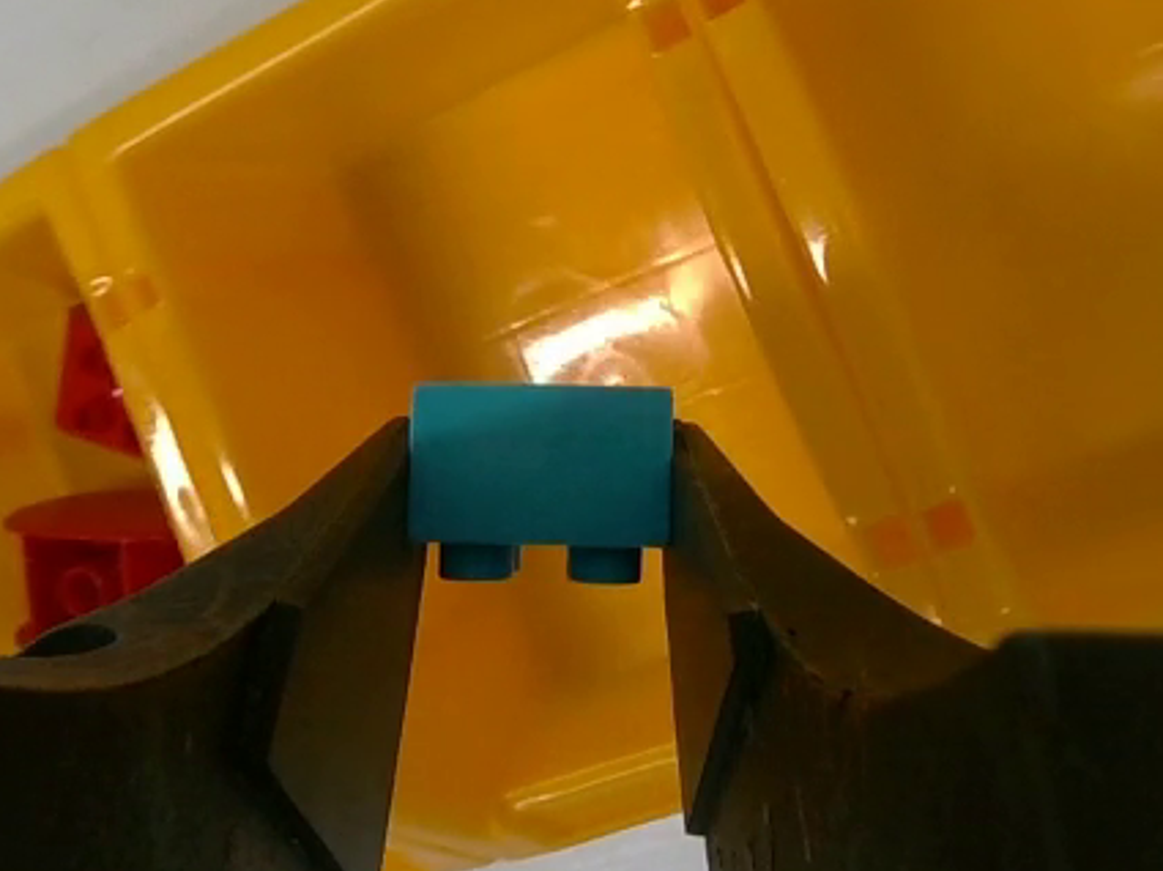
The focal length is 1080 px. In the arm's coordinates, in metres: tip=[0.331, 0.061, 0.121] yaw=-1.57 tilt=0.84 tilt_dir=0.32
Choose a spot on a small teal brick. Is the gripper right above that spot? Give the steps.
Small teal brick: pixel (540, 464)
Where the gripper would land: (542, 450)
Gap right in the image ~ 0.006 m
Gap up in the image ~ 0.001 m
Image right, in the arm's axes = (cos(yaw), sin(yaw)) = (cos(-1.57), sin(-1.57)) = (0.001, -1.000)
Image up, in the arm's axes = (-sin(yaw), cos(yaw)) = (1.000, 0.001)
Move = gap right * image right + gap up * image up = 0.006 * (0.001, -1.000) + 0.001 * (1.000, 0.001) = (0.001, -0.006) m
Target = tip + move = (0.331, 0.061) + (0.001, -0.006) = (0.332, 0.055) m
Length of the move = sqrt(0.001**2 + (-0.006)**2) = 0.006 m
Lined up (within 0.02 m)? 0.006 < 0.02, so yes
